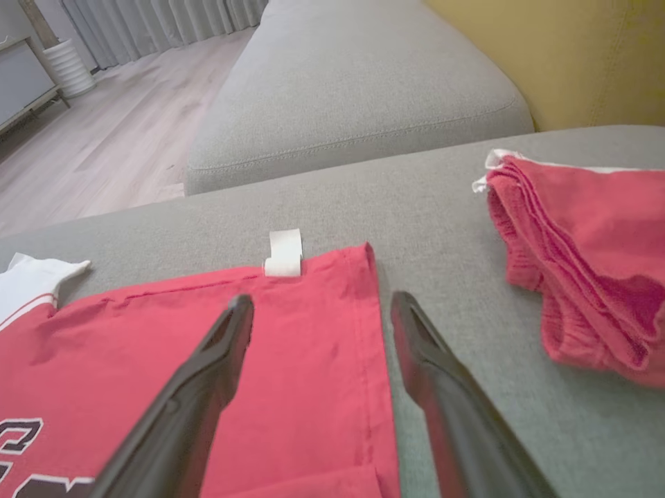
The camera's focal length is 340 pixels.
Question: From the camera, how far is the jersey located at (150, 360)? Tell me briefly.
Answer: Depth: 21.6 centimeters.

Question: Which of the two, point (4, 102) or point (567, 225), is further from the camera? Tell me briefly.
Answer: I think point (4, 102).

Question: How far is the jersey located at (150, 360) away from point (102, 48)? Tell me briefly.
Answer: Straight line: 418.2 centimeters.

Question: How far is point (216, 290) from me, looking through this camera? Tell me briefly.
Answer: The camera is 25.0 centimeters from point (216, 290).

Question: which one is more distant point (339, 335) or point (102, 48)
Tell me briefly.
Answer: That's point (102, 48).

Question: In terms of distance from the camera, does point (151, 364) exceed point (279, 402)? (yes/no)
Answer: yes

